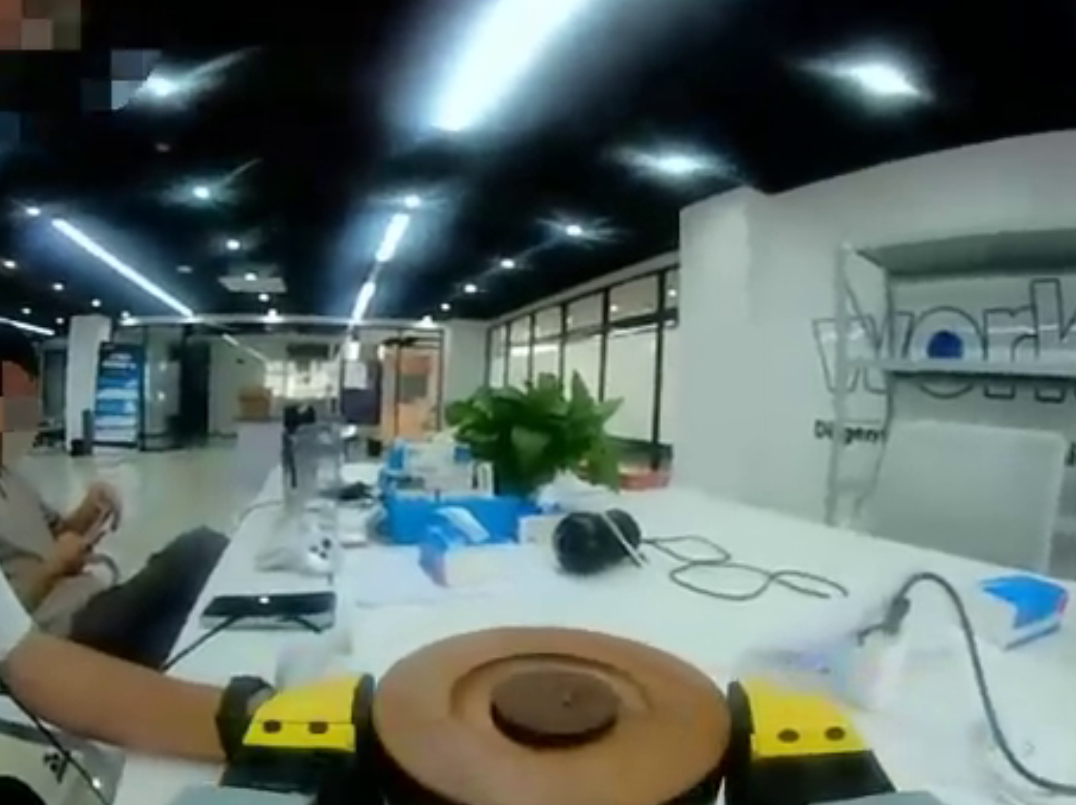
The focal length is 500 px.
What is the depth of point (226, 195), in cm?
300.2
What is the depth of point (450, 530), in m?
0.685
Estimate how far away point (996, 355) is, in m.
1.772
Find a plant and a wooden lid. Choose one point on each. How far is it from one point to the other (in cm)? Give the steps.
Plant: pixel (538, 430), depth ~ 93.8 cm
Wooden lid: pixel (554, 756), depth ~ 8.0 cm
Difference in the image plane ~ 10.1 cm
Depth difference = 93.8 - 8.0 = 85.8 cm
Total distance = sqrt(difference in the image plane**2 + depth difference**2) = sqrt(10.1**2 + 85.8**2) = 86.4 cm
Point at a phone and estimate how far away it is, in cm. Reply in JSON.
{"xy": [257, 609], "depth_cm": 46.4}
